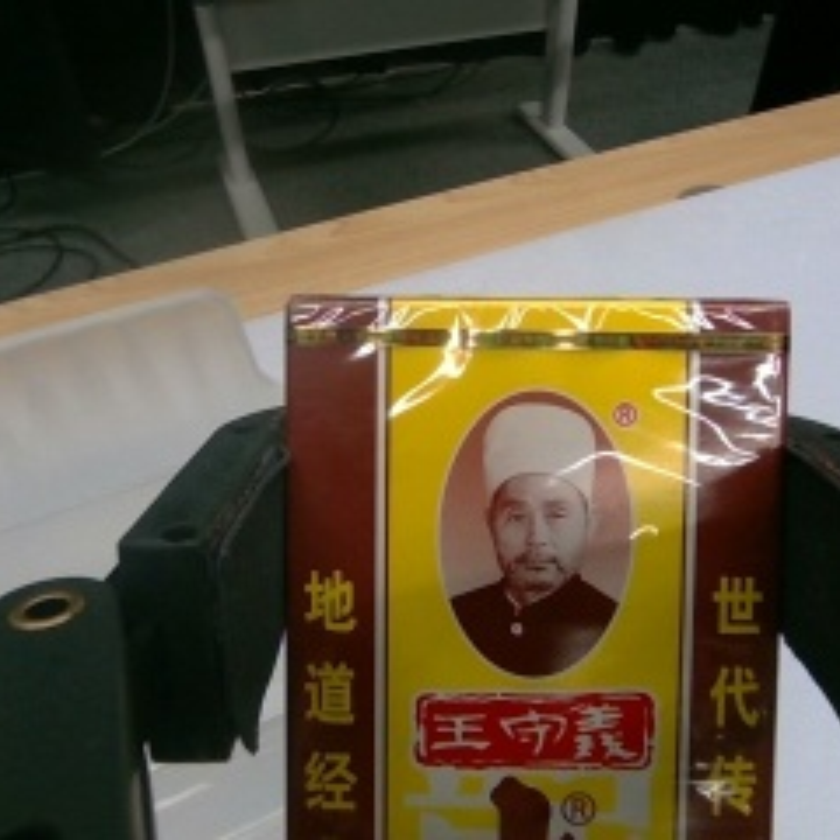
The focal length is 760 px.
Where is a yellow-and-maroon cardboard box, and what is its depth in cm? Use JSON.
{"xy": [537, 439], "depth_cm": 8.6}
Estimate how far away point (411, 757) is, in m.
0.087
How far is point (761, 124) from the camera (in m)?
0.514
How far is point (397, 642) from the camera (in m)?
0.087
